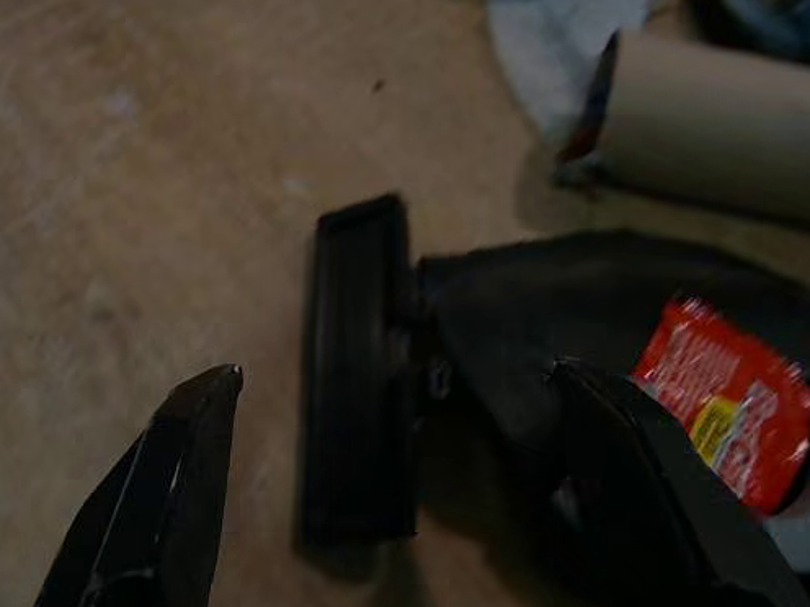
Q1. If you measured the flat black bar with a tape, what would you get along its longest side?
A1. Approx. 7.6cm

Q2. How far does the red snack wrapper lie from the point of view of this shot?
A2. Approx. 12.8cm

